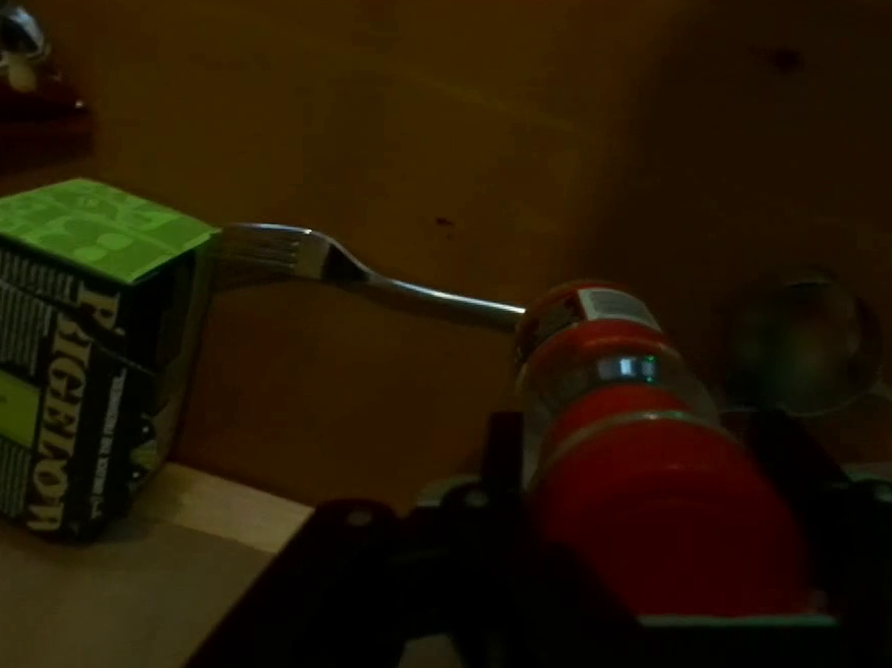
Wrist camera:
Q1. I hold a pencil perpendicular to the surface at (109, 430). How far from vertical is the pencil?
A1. 13 deg.

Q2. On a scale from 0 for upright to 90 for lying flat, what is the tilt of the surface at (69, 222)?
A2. 1 deg.

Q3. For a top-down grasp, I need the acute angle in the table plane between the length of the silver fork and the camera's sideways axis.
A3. 5 deg.

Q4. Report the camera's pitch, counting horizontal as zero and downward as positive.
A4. 68 deg.

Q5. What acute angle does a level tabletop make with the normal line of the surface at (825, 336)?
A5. 82 deg.

